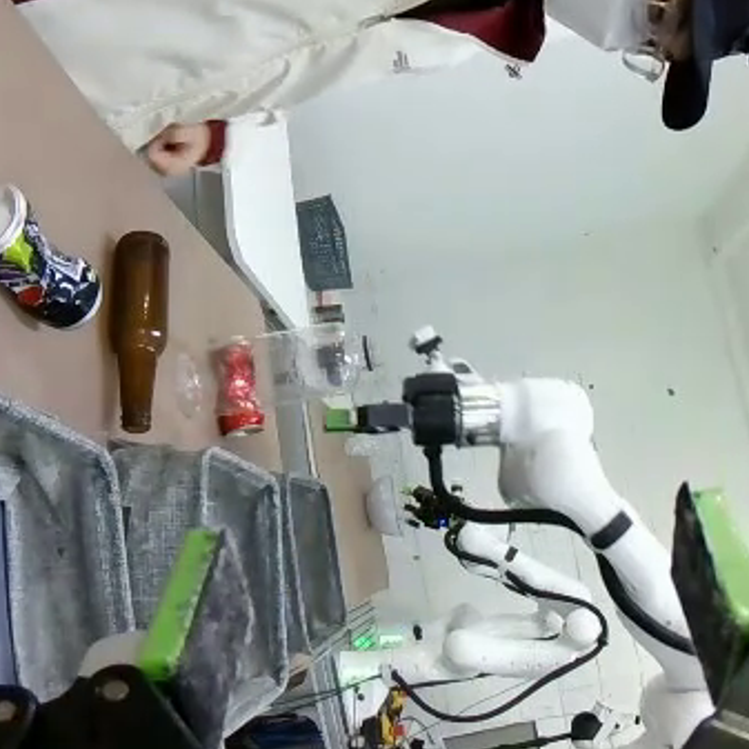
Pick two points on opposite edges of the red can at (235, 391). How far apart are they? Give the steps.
Physical size ≈ 11.9 cm
Edge pixels: (228, 344), (243, 434)
Apparent size = sqrt((243 - 228)^2 + (434 - 344)^2) = 91 px
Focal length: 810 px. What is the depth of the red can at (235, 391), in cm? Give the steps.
Distance from the camera = focal length * physical size / apparent size = 810 * 11.9 / 91 = 105.9 cm
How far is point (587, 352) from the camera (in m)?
3.77
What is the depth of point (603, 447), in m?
3.60
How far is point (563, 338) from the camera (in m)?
3.80
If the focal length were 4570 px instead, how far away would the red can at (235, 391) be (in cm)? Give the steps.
Distance from the camera = focal length * physical size / apparent size = 4570 * 11.9 / 91 = 597.6 cm
